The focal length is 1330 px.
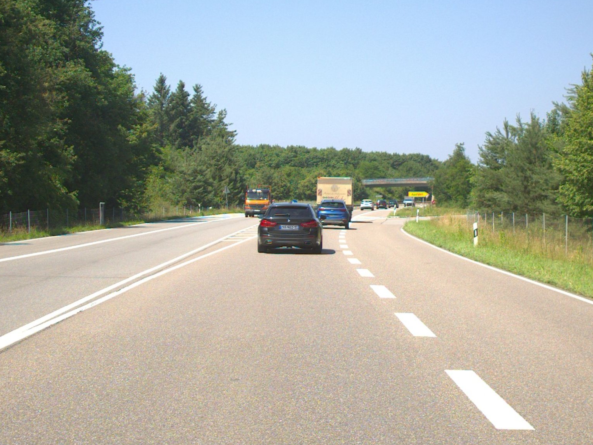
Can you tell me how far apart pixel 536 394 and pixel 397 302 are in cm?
908

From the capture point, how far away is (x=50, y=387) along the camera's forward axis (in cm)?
1051

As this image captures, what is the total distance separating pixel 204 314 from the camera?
679 inches

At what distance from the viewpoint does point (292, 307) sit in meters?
18.4

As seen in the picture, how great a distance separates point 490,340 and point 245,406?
5.54 m

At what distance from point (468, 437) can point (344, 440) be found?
2.73 ft

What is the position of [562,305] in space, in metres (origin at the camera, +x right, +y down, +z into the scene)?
(3.99, 1.24, 20.02)

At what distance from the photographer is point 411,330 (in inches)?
612

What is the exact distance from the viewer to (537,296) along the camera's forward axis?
71.6ft

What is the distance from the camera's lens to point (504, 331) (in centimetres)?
1563

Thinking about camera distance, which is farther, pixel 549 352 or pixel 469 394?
pixel 549 352

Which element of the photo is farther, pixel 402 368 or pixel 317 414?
pixel 402 368

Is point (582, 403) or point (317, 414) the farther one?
point (582, 403)

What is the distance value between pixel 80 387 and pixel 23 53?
188ft

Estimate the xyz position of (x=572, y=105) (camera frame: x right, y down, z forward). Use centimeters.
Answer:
(1525, -640, 7368)

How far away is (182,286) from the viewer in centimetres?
2253

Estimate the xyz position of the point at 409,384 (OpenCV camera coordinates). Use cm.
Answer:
(93, 132, 1098)

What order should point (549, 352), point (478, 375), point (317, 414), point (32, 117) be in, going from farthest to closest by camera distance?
point (32, 117), point (549, 352), point (478, 375), point (317, 414)

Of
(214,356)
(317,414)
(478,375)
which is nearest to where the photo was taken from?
(317,414)

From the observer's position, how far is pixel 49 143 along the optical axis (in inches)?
2642

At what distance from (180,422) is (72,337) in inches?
220

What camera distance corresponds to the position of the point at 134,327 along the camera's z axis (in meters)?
15.5

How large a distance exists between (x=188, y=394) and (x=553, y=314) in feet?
30.3
